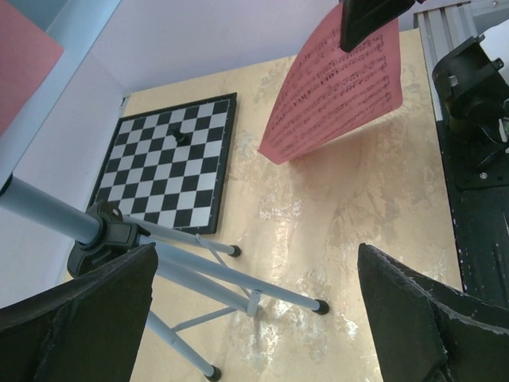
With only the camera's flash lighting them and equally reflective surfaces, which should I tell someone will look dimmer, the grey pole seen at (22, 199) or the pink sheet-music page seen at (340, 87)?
The pink sheet-music page
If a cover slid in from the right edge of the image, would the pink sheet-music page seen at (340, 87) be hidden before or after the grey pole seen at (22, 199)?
Before
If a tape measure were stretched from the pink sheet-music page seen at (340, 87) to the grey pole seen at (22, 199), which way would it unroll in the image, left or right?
Left
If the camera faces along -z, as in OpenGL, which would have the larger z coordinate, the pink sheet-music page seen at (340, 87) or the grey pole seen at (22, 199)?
The grey pole
